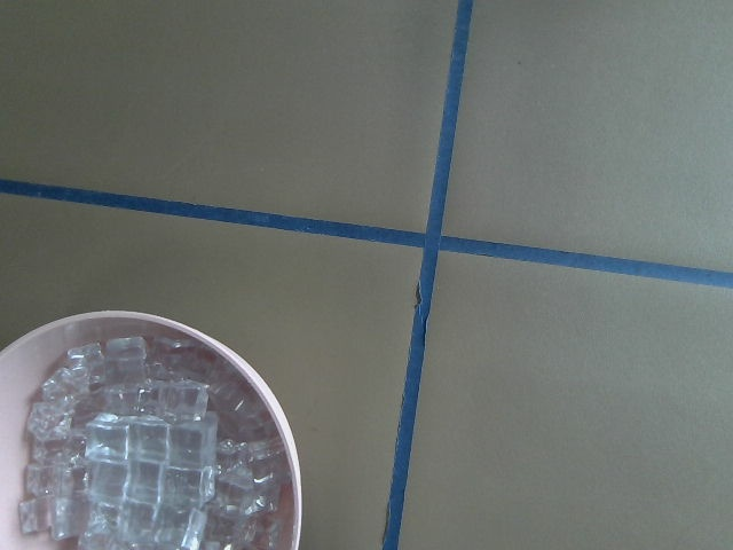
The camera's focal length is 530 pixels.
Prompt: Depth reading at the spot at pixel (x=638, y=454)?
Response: I'd say 35.3 cm.

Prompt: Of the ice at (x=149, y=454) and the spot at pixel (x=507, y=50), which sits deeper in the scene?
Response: I'd go with the spot at pixel (x=507, y=50).

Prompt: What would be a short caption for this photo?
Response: Clear cubes in a pink bowl

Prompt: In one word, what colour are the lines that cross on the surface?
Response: Blue

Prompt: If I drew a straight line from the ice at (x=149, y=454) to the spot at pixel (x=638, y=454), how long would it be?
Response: Close to 31.3 cm.

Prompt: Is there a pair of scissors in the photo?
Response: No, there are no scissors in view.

